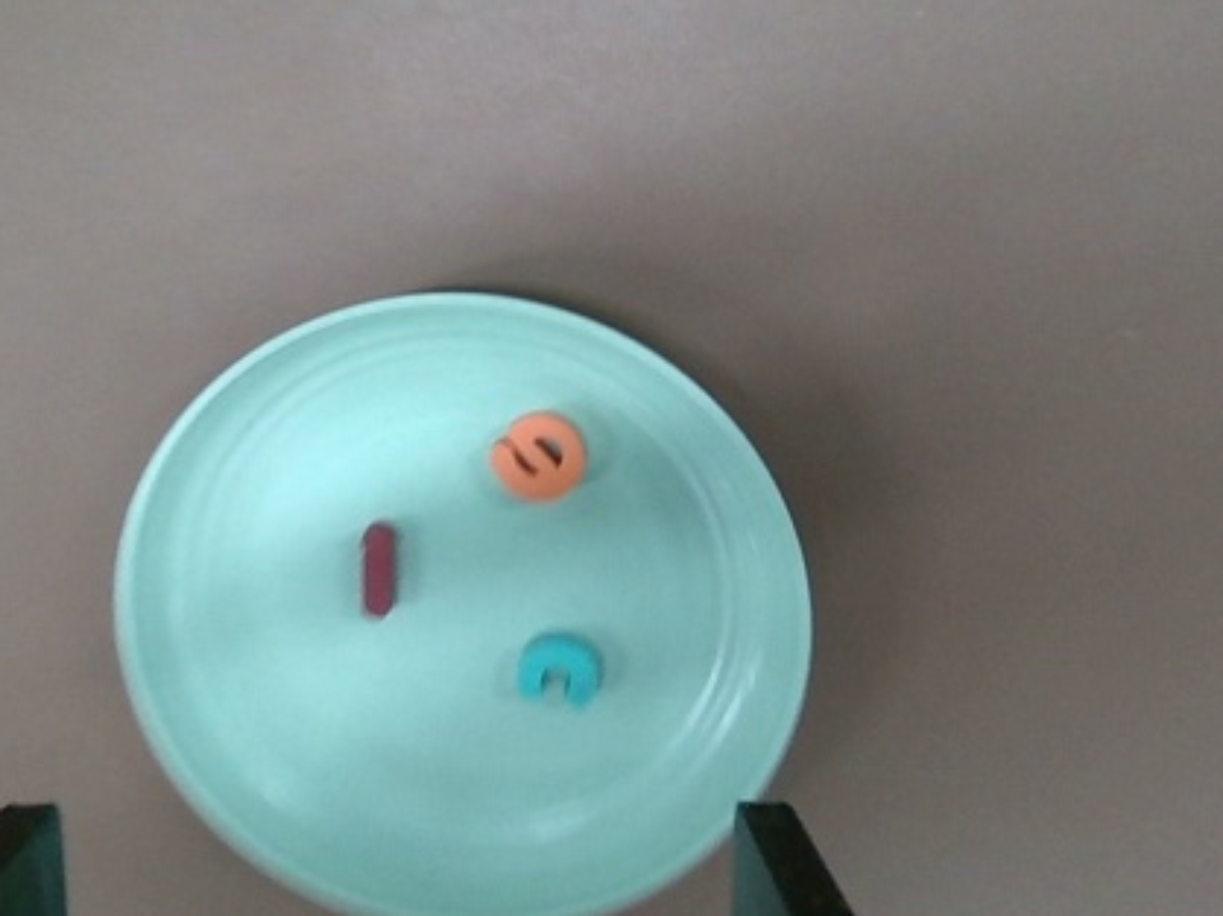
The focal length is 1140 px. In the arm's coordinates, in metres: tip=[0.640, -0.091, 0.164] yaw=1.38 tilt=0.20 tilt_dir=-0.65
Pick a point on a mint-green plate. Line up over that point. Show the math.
Mint-green plate: pixel (378, 765)
Spot straight below the gripper: (487, 467)
Offset right in the image: about -0.035 m
Offset up in the image: about -0.097 m
Image right, in the arm's axes = (cos(yaw), sin(yaw)) = (cos(1.38), sin(1.38)) = (0.190, 0.982)
Image up, in the arm's axes = (-sin(yaw), cos(yaw)) = (-0.982, 0.190)
Move = offset right * image right + offset up * image up = -0.035 * (0.190, 0.982) + (-0.097) * (-0.982, 0.190) = (0.089, -0.053) m
Goal = tip + move = (0.640, -0.091) + (0.089, -0.053) = (0.729, -0.144) m
Distance to move = sqrt(0.089^2 + (-0.053)^2) = 0.104 m
Lined up to begin with (within 0.02 m)? 0.104 >= 0.02, so no
